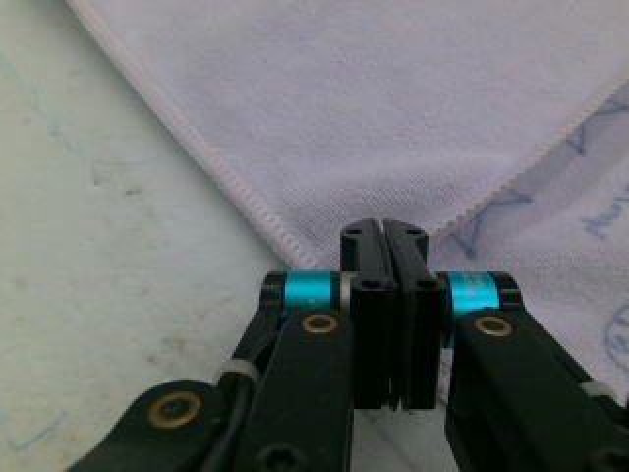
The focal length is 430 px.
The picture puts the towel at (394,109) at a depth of 5.6 inches.
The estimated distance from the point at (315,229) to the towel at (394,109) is 2.2 inches.
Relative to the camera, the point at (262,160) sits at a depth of 5.2 inches.
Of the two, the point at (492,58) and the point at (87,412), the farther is the point at (492,58).
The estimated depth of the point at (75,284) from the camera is 5.0 inches.
